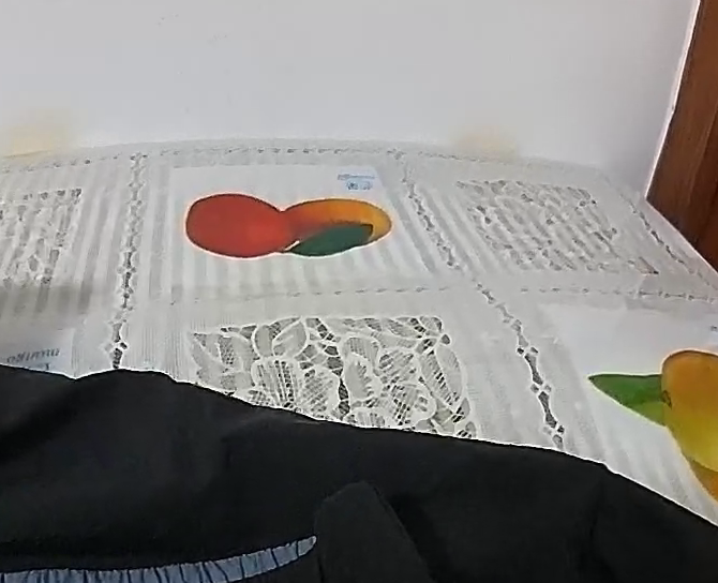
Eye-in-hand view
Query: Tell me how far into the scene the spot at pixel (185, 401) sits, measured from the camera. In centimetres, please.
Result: roughly 15.6 cm
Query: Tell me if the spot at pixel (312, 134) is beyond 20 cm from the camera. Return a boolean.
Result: true
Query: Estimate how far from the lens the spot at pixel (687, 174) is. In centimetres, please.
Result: roughly 33.8 cm
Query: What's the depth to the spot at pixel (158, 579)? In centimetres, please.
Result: roughly 12.3 cm
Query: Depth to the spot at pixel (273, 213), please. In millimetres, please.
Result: roughly 250 mm
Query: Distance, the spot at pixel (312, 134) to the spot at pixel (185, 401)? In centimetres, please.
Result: roughly 17.6 cm
